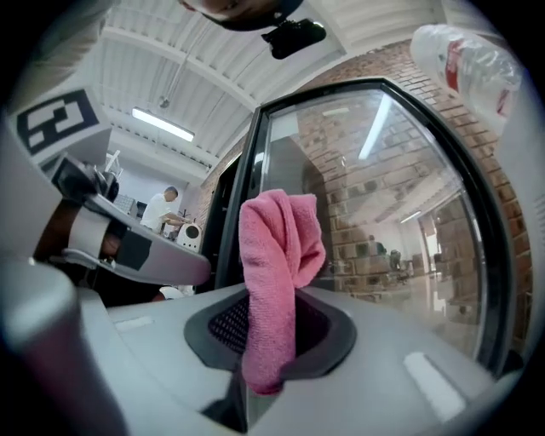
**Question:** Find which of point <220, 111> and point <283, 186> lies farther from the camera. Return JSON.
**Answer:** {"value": "point <220, 111>"}

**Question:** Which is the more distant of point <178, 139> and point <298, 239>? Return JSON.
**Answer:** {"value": "point <178, 139>"}

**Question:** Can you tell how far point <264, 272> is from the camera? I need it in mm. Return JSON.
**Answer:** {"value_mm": 78}

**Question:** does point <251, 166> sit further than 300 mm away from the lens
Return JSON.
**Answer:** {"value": false}

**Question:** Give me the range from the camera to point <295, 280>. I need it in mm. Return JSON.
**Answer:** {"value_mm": 91}

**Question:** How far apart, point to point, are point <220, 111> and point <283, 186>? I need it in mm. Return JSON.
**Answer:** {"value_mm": 2536}

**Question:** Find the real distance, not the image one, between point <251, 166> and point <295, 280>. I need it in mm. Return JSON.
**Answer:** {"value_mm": 190}

